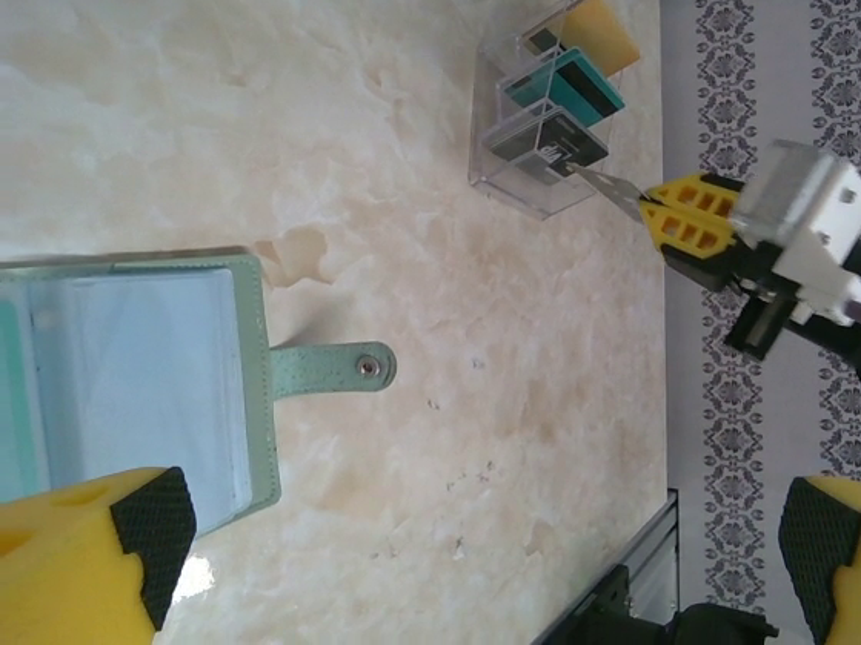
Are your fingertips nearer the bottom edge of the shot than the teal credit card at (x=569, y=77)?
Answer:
Yes.
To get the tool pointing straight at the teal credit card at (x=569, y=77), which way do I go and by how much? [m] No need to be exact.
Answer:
0.05 m to the right and 0.02 m up, roughly.
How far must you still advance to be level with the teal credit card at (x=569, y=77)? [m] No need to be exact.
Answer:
About 0.34 m.
